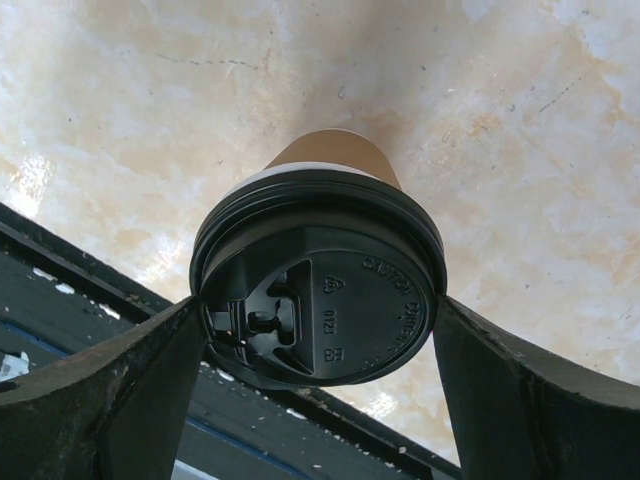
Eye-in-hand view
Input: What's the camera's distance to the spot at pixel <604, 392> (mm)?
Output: ~69 millimeters.
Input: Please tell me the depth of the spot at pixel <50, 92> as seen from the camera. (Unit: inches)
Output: ~9 inches.
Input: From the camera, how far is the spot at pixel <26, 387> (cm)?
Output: ~7 centimeters.
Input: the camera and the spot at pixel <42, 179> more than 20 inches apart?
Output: No.
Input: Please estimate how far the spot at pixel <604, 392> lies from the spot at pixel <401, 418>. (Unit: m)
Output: ~0.28 meters.
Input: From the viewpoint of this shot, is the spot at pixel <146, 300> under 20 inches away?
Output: Yes.
